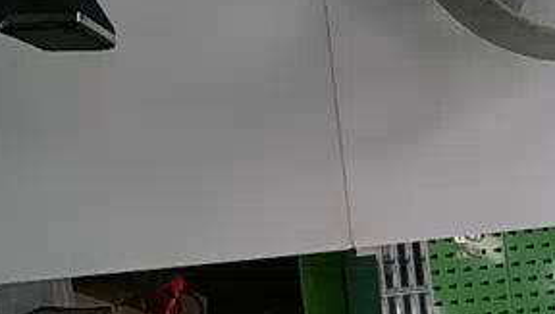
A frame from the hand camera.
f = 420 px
- range to the surface at 284,131: 42.6 cm.
- depth gap the surface at 8,295 vs the surface at 367,43: 30.3 cm.
- measured depth of the surface at 76,203: 44.3 cm.
